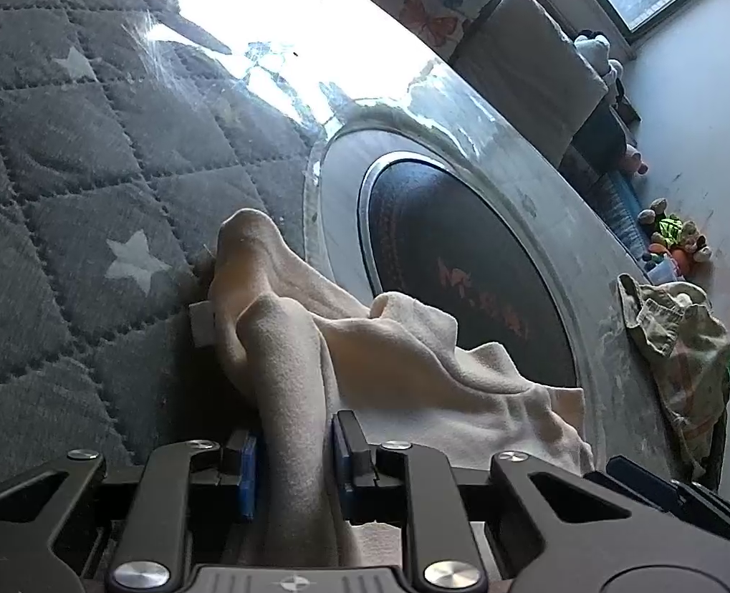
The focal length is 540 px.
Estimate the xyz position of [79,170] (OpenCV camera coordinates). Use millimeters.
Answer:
(-102, -46, 168)

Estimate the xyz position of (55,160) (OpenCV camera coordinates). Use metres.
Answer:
(-0.109, -0.049, 0.161)

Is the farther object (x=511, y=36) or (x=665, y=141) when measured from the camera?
(x=665, y=141)

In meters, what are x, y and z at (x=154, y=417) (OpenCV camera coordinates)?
(-0.063, 0.037, 0.149)

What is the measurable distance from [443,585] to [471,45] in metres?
1.937

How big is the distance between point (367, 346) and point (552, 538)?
128 millimetres

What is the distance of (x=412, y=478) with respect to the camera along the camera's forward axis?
9.0 cm

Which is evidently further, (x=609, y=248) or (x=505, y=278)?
(x=609, y=248)

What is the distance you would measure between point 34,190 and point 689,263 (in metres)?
2.205

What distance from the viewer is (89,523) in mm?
72

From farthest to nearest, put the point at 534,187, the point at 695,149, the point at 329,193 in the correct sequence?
the point at 695,149, the point at 534,187, the point at 329,193

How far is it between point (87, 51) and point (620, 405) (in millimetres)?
495

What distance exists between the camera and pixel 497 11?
5.414 feet

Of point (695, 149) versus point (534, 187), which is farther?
point (695, 149)

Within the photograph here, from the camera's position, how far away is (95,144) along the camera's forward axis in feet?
0.581

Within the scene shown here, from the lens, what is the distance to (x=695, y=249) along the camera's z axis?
5.947 ft

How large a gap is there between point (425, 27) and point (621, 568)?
182.1cm

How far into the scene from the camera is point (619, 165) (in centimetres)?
216.8

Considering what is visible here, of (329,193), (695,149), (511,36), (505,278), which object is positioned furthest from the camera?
(695,149)

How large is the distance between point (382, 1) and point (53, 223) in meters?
1.665

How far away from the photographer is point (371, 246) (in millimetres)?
281

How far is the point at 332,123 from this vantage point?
30.9 cm

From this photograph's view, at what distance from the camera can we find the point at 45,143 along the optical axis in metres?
0.161
